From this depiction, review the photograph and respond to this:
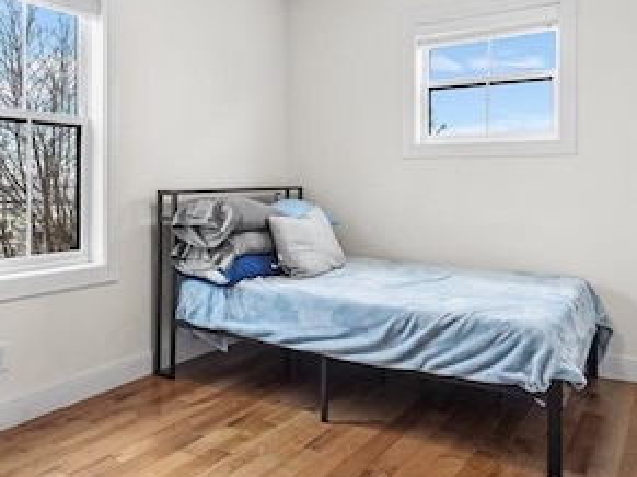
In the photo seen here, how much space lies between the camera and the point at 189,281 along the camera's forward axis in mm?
3387

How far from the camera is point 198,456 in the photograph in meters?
2.54

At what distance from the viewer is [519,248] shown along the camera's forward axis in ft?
12.6

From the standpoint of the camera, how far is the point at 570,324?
274 cm

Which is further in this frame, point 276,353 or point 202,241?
point 276,353

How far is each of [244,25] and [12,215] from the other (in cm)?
215

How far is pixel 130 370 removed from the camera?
3367 millimetres

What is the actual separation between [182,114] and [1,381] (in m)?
1.82

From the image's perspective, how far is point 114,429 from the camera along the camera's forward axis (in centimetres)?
275

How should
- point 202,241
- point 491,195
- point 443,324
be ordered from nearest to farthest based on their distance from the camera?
point 443,324
point 202,241
point 491,195

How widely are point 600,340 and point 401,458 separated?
4.96 ft

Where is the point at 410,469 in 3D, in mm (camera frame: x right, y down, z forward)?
(346, 901, 2519)

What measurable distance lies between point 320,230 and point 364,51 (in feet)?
4.74

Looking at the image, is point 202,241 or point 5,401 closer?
point 5,401

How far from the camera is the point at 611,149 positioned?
354cm

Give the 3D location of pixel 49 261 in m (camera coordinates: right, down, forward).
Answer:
(-1.41, 0.11, 3.01)

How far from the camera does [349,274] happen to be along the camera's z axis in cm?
353

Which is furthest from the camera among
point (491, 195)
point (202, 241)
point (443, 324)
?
point (491, 195)

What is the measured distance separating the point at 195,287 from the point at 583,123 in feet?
7.96

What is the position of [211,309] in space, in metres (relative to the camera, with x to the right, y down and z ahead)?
(-0.60, 0.38, 3.27)

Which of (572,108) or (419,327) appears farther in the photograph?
(572,108)

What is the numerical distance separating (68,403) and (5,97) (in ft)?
5.11

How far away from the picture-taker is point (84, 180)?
3137 millimetres
